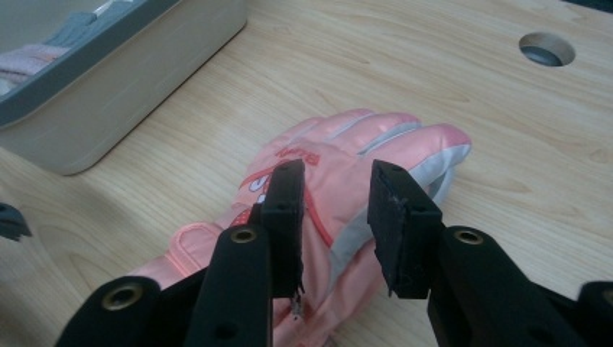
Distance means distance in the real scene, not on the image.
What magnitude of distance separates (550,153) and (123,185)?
34.3 cm

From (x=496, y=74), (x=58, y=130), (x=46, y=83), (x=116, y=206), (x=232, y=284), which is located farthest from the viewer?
(x=496, y=74)

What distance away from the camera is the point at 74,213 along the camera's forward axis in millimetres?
243

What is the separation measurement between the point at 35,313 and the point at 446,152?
0.276 m

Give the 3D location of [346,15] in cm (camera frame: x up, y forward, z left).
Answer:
(17.4, 34.6, -4.4)

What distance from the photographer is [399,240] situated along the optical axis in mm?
77

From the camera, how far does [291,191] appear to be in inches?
3.30

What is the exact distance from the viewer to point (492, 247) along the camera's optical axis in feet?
0.217

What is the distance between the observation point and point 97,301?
5.4 centimetres

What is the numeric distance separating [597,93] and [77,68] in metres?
0.416

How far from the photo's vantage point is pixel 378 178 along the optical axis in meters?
0.096

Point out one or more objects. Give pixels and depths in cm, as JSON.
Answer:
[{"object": "grey bin", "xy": [116, 80], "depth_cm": 23.8}]

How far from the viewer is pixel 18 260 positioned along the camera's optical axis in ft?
0.744

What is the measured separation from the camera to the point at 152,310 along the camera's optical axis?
5.3 centimetres

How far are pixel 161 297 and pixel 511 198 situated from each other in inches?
9.81

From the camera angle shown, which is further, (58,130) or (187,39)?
(187,39)

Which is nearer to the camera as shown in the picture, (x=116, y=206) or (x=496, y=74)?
(x=116, y=206)

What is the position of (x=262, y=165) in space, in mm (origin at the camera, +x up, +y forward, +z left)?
(4, 179, 25)
